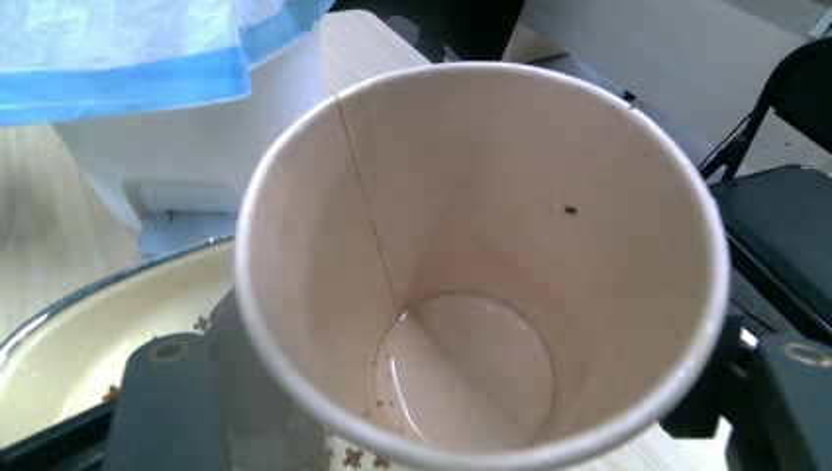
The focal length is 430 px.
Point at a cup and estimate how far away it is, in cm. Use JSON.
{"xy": [479, 265], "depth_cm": 15.8}
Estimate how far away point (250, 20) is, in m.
0.179
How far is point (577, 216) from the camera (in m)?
0.104
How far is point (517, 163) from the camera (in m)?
0.108
